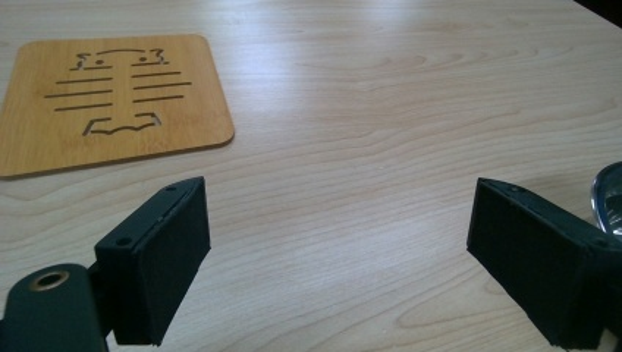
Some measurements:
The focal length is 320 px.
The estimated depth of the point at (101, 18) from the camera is 29.1 centimetres.
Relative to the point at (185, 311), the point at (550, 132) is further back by 13.3 centimetres.
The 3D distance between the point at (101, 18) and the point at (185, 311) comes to 28.6 centimetres.
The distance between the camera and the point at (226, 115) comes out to 22.8 centimetres.
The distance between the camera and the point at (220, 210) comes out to 18.4 centimetres.
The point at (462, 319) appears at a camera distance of 16.5 centimetres.
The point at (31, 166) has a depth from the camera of 18.1 centimetres.
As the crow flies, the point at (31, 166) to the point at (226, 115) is 11.7 centimetres.
